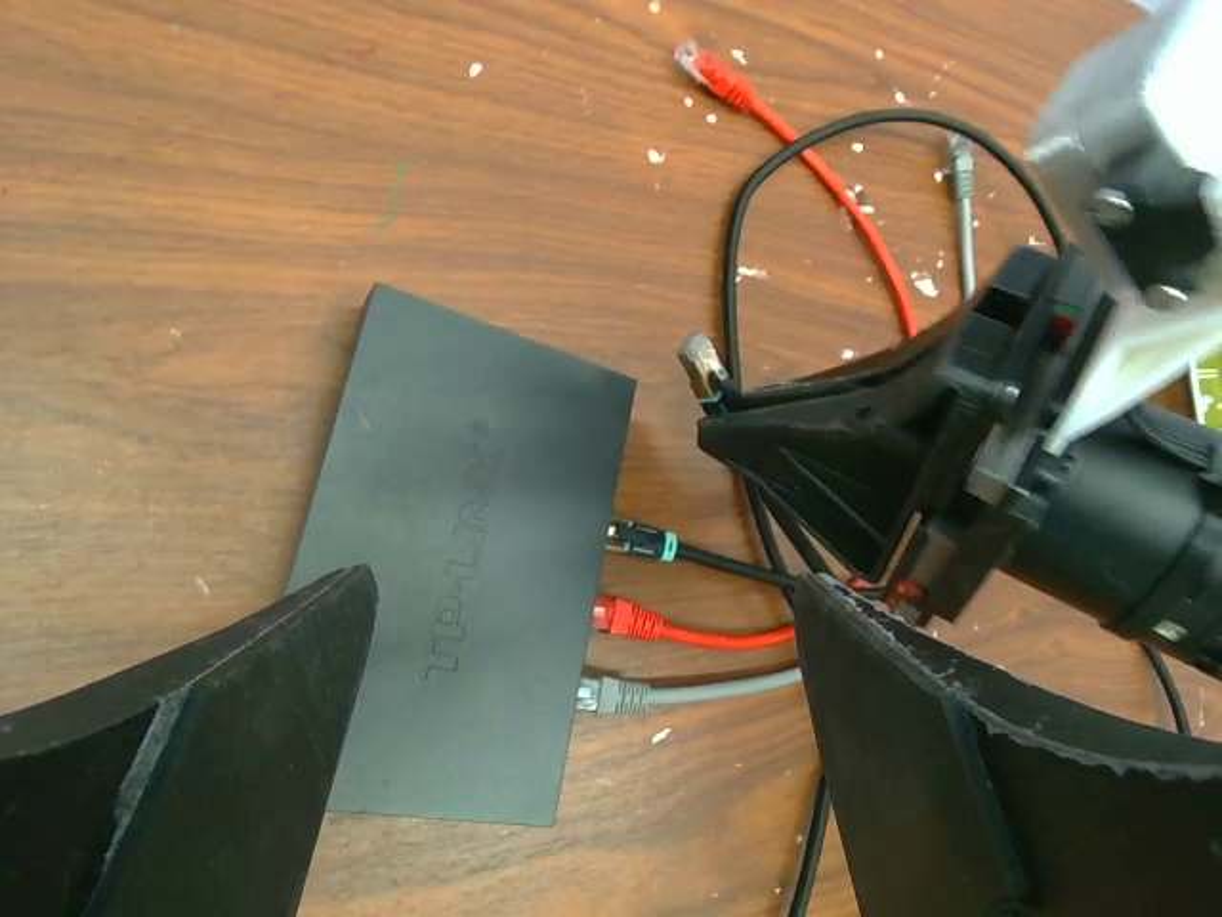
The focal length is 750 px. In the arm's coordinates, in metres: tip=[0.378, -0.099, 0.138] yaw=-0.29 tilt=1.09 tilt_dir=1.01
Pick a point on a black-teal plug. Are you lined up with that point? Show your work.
Black-teal plug: at (659, 545)
Going straight down, the gripper lands at: (449, 593)
Offset right in the image ≈ 0.082 m
Offset up in the image ≈ 0.018 m
Image right, in the arm's axes = (cos(yaw), sin(yaw)) = (cos(-0.29), sin(-0.29)) = (0.958, -0.286)
Image up, in the arm's axes = (-sin(yaw), cos(yaw)) = (0.286, 0.958)
Move = offset right * image right + offset up * image up = 0.082 * (0.958, -0.286) + 0.018 * (0.286, 0.958) = (0.084, -0.006) m
Goal = tip + move = (0.378, -0.099) + (0.084, -0.006) = (0.462, -0.105) m
Length of the move = sqrt(0.084^2 + (-0.006)^2) = 0.084 m
Lined up (within 0.02 m)? 0.084 >= 0.02, so no
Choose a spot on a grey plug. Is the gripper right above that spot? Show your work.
Grey plug: at (615, 698)
Going straight down, the gripper lands at: (449, 593)
Offset right in the image ≈ 0.067 m
Offset up in the image ≈ -0.038 m
Image right, in the arm's axes = (cos(yaw), sin(yaw)) = (cos(-0.29), sin(-0.29)) = (0.958, -0.286)
Image up, in the arm's axes = (-sin(yaw), cos(yaw)) = (0.286, 0.958)
Move = offset right * image right + offset up * image up = 0.067 * (0.958, -0.286) + (-0.038) * (0.286, 0.958) = (0.053, -0.056) m
Goal = tip + move = (0.378, -0.099) + (0.053, -0.056) = (0.431, -0.155) m
Length of the move = sqrt(0.053^2 + (-0.056)^2) = 0.077 m
Lined up (within 0.02 m)? 0.077 >= 0.02, so no
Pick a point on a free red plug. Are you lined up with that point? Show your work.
Free red plug: at (711, 73)
Going straight down, the gripper lands at: (449, 593)
Offset right in the image ≈ 0.113 m
Offset up in the image ≈ 0.235 m
Image right, in the arm's axes = (cos(yaw), sin(yaw)) = (cos(-0.29), sin(-0.29)) = (0.958, -0.286)
Image up, in the arm's axes = (-sin(yaw), cos(yaw)) = (0.286, 0.958)
Move = offset right * image right + offset up * image up = 0.113 * (0.958, -0.286) + 0.235 * (0.286, 0.958) = (0.175, 0.193) m
Goal = tip + move = (0.378, -0.099) + (0.175, 0.193) = (0.553, 0.094) m
Length of the move = sqrt(0.175^2 + 0.193^2) = 0.261 m
Lined up (within 0.02 m)? 0.261 >= 0.02, so no
